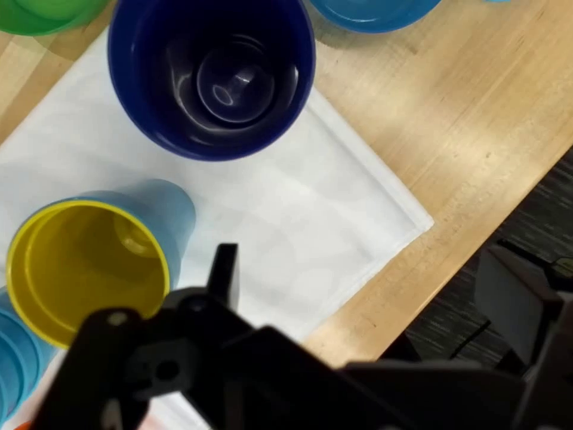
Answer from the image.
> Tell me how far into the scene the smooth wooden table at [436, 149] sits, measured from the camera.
About 14.8 inches.
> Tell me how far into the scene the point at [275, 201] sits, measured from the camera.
About 15.1 inches.
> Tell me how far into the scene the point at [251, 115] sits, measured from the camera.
About 13.3 inches.
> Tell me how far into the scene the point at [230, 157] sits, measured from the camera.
About 7.6 inches.
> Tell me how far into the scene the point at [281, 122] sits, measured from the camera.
About 8.0 inches.
